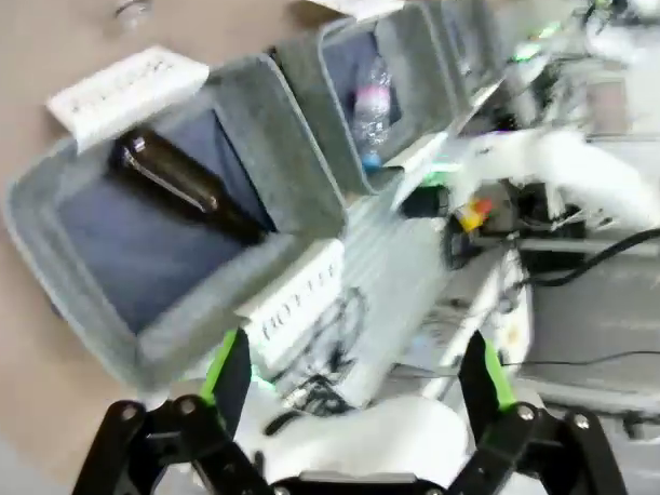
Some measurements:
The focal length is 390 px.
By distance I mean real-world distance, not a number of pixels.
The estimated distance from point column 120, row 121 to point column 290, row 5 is 0.333 m.
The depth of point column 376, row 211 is 0.853 m.
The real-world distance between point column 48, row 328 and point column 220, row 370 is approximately 0.309 m.
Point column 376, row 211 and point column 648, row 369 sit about 2.760 m from each other.
